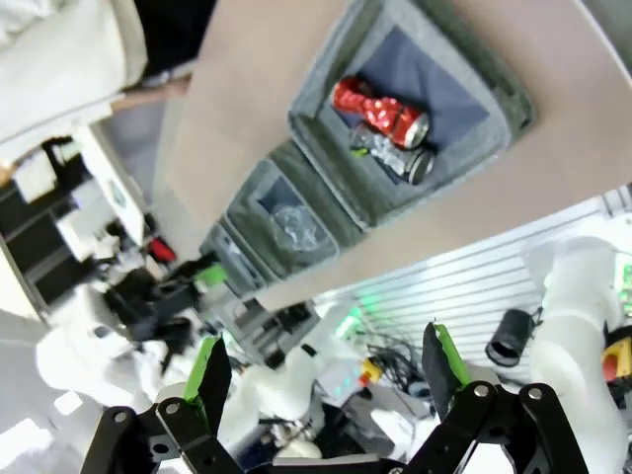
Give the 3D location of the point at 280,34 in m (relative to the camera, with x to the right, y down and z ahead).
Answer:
(-0.053, -0.336, 0.505)

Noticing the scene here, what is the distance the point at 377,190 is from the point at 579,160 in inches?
11.86

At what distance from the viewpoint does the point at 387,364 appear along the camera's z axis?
113.7 centimetres

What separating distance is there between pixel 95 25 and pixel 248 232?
58.1 centimetres

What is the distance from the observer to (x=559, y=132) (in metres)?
0.321

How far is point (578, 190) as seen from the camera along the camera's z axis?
0.339 m

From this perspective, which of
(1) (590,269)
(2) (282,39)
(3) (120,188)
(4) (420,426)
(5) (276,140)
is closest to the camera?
(1) (590,269)

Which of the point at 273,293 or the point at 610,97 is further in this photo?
the point at 273,293

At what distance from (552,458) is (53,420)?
3.895m

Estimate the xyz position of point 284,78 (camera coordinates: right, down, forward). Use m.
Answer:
(-0.050, -0.280, 0.560)

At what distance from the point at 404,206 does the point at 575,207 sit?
292 mm

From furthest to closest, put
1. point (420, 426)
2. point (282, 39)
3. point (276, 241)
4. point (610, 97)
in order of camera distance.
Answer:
point (420, 426), point (276, 241), point (282, 39), point (610, 97)

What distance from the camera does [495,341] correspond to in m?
0.660

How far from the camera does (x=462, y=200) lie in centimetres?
46.9

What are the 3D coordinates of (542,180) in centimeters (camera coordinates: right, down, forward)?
(27.1, -7.9, 36.8)

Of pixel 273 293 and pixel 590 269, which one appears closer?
pixel 590 269

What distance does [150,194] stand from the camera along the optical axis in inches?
178.38

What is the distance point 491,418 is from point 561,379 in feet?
1.213

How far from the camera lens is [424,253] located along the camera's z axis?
577mm

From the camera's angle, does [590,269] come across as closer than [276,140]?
Yes

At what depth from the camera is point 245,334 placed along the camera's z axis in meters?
2.510

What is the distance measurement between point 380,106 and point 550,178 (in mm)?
227

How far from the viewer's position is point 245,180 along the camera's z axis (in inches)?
26.65
